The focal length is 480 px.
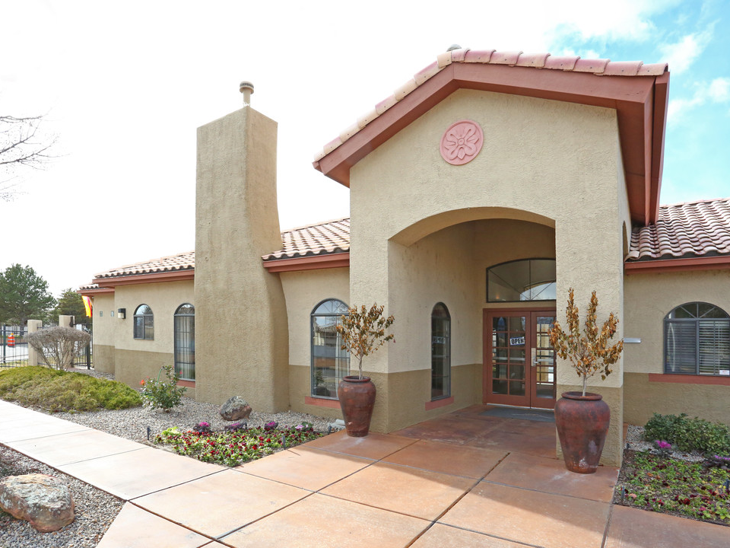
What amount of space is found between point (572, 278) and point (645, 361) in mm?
3506

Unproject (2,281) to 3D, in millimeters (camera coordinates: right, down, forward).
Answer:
(-31625, 694, 42517)

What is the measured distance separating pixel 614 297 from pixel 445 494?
3406 millimetres

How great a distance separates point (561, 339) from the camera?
6535 millimetres

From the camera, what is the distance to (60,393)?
1085 cm

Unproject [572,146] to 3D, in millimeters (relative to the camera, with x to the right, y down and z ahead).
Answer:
(2994, -1840, 6856)

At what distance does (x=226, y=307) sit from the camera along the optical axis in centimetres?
1087

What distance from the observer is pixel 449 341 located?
10.2m

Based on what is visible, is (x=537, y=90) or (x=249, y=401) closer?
(x=537, y=90)

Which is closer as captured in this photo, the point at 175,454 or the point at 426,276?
the point at 175,454

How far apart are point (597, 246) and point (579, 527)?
11.8ft

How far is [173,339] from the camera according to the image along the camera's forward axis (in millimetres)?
12828

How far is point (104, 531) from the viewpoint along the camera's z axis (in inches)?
187

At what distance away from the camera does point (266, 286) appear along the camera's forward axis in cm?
1030

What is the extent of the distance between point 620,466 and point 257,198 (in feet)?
27.5

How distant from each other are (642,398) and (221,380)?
8.70 meters

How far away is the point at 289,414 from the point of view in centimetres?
1018

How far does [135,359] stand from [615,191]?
1315 centimetres

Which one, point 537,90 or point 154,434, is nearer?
point 537,90

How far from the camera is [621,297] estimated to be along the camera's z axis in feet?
22.2

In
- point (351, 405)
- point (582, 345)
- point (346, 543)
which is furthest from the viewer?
point (351, 405)

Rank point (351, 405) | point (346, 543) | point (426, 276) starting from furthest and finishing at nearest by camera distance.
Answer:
point (426, 276), point (351, 405), point (346, 543)

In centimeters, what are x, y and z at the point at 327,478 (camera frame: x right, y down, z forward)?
(-48, 261, 615)
